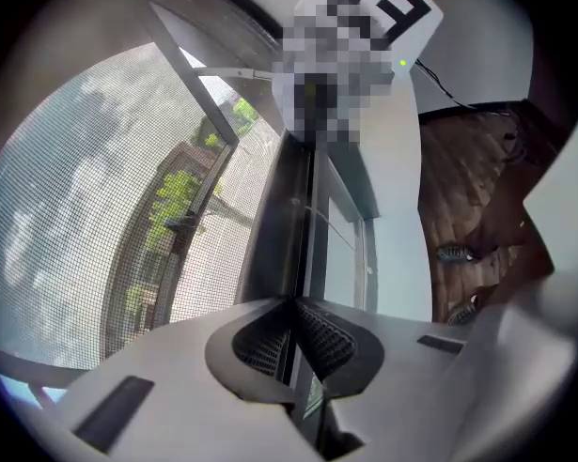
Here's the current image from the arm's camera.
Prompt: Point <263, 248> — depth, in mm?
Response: 117 mm

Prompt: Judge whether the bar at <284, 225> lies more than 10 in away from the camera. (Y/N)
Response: N

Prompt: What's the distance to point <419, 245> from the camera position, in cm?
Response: 64.7 cm

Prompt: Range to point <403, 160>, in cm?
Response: 46.6 cm

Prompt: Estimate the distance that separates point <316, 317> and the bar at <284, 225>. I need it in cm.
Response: 8.1 cm

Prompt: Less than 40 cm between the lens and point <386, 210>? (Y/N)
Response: N

